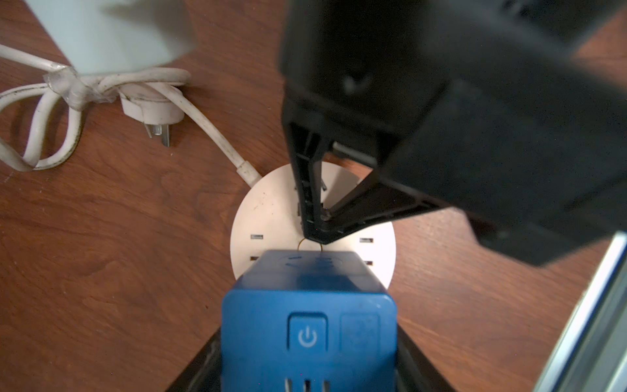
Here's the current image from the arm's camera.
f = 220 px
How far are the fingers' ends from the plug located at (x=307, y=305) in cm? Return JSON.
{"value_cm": 3.0}
